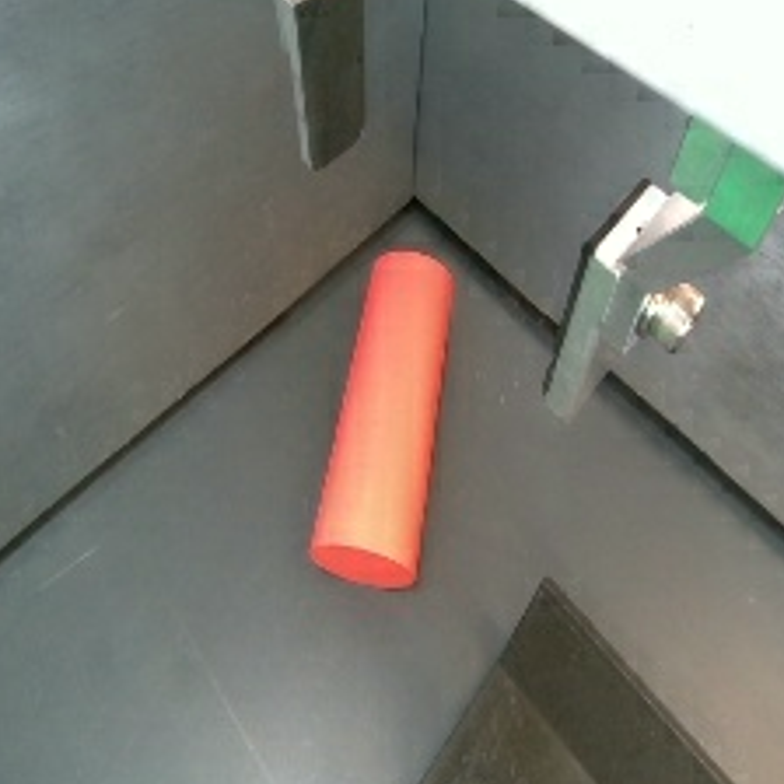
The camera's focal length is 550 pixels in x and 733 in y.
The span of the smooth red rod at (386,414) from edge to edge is five centimetres.
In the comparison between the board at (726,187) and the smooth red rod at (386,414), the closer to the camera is the board.
